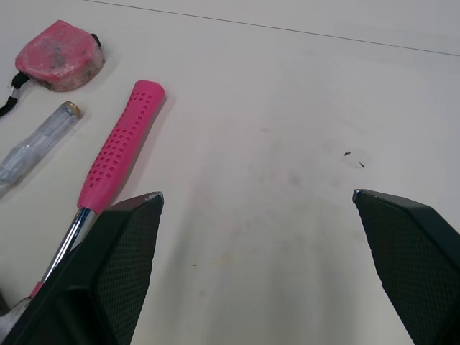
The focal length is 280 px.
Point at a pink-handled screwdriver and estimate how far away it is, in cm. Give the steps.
Position in the image: (112, 163)
Edges: (83, 184), (111, 199)
Size in the image = √((111 − 83)² + (199 − 184)²) = 32 px
Physical size ≈ 1.9 cm
Depth = focal length × physical size / size in the image = 280 × 1.9 / 32 = 16.6 cm
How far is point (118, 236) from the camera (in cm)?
6.6
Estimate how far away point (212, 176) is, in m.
0.185
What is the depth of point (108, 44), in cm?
25.5
